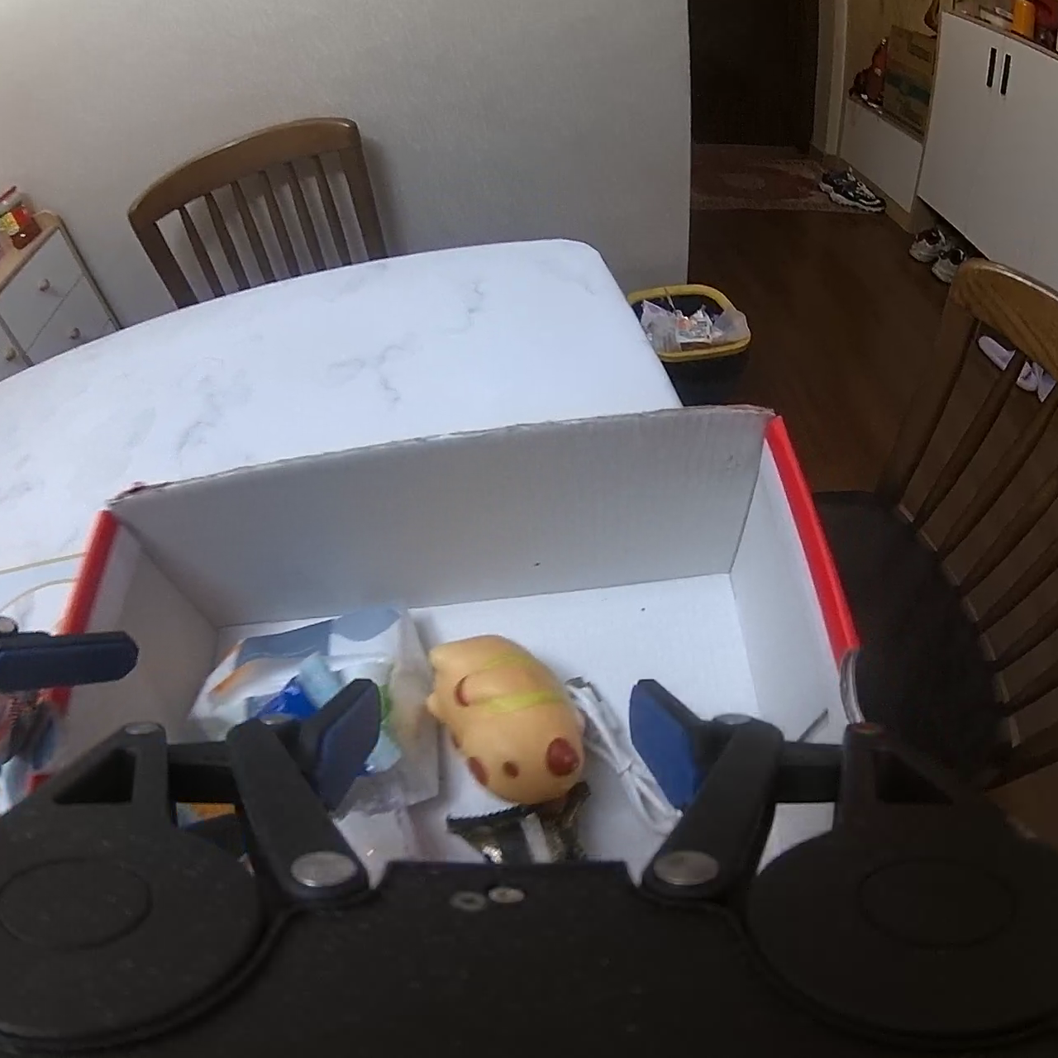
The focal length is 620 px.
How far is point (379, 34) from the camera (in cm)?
75.6
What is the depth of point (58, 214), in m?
0.898
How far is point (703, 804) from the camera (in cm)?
7.1
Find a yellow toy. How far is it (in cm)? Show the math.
Pixel: (505, 708)
Edges: (457, 749), (558, 682)
Size in the image = sqrt((558 - 457)^2 + (749 - 682)^2) = 121 px
Real size ≈ 4.5 cm
Depth = focal length * real size / size in the image = 620 * 4.5 / 121 = 23.1 cm
